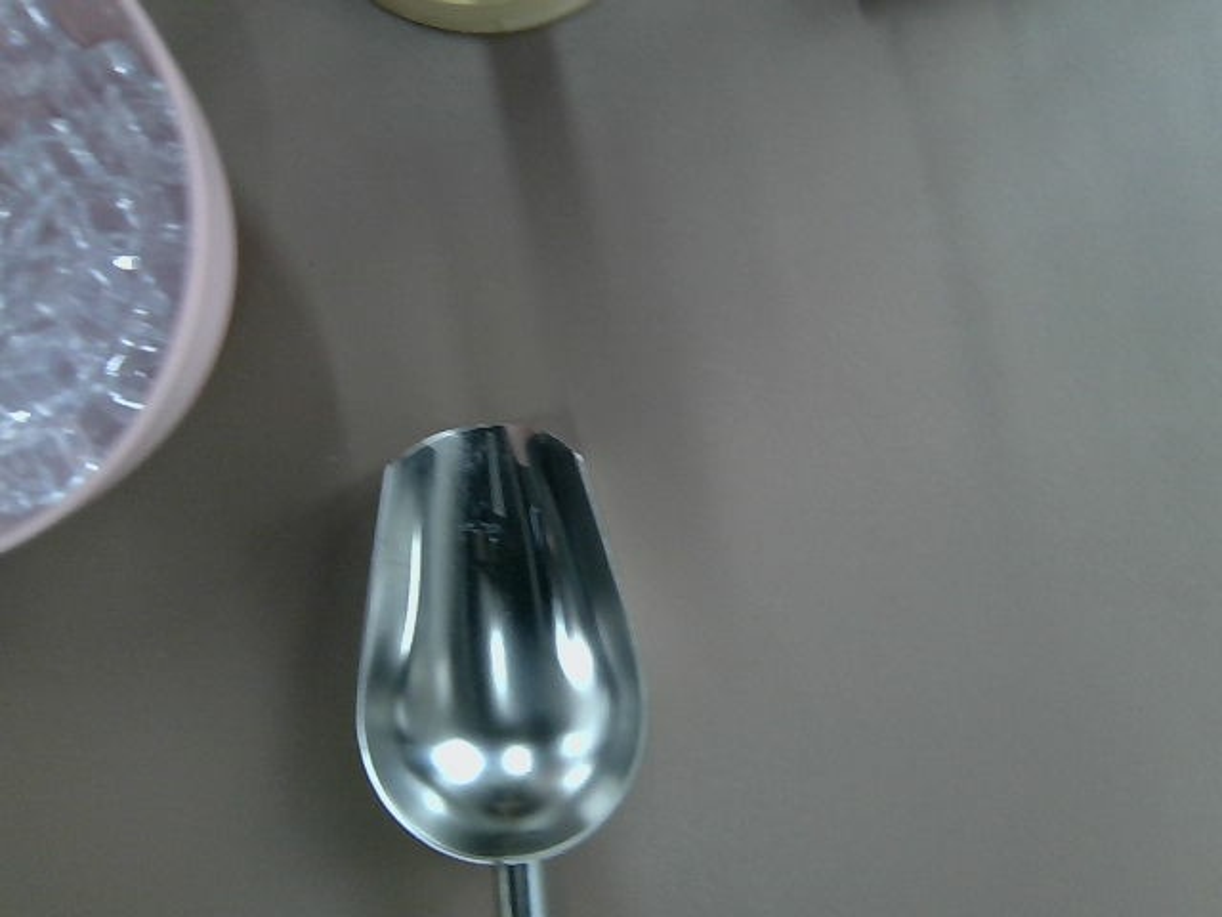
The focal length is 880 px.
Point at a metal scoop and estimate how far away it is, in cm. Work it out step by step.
Position in the image: (499, 692)
Endpoints: (359, 671), (636, 671)
Size in pixels = 636 - 359 = 277 px
Actual size ≈ 9.5 cm
Depth = focal length × actual size / size in pixels = 880 × 9.5 / 277 = 30.2 cm
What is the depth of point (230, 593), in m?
0.33
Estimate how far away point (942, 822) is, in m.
0.35
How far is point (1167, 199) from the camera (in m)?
0.34
